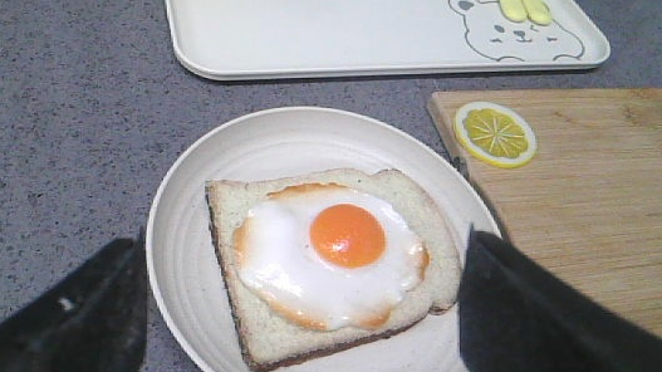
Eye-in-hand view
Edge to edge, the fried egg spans 9 cm.
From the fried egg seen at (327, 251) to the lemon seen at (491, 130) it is 17 cm.
